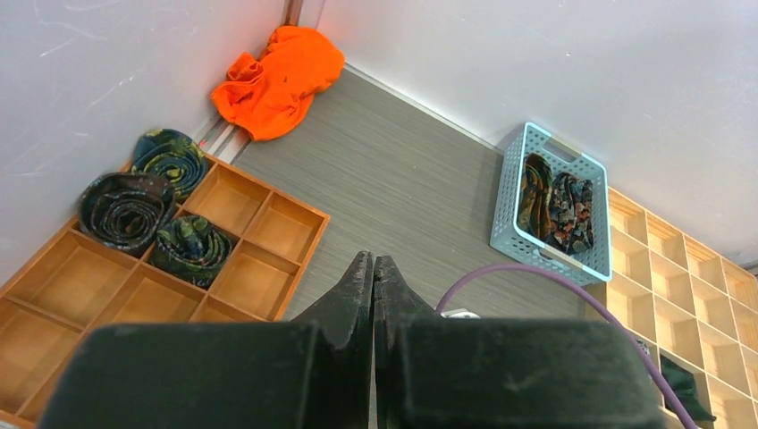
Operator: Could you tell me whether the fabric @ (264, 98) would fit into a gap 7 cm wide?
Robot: no
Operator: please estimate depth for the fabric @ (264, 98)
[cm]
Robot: The z-distance from the camera to the fabric @ (264, 98) is 64.7 cm.
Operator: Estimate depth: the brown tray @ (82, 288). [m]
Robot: The brown tray @ (82, 288) appears at a camera distance of 0.440 m.
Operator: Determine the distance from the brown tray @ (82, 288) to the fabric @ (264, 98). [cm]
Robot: In the real scene, the brown tray @ (82, 288) and the fabric @ (264, 98) are separated by 37.9 cm, point to point.
